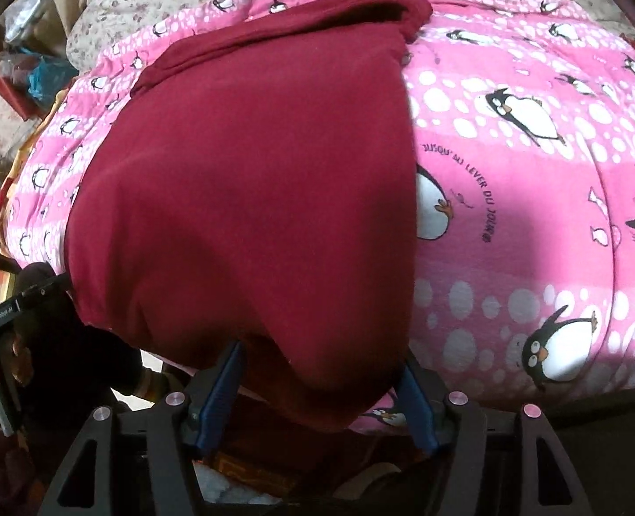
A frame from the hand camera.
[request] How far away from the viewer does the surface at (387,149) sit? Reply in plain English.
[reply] The range from the camera to the surface at (387,149) is 128 mm.
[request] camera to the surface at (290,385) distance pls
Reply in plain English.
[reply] In camera coordinates, the surface at (290,385) has a depth of 119 mm.
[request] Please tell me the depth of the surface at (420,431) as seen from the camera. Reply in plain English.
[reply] The range from the camera to the surface at (420,431) is 67 mm.
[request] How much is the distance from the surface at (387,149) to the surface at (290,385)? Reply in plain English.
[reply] The straight-line distance between the surface at (387,149) and the surface at (290,385) is 127 mm.
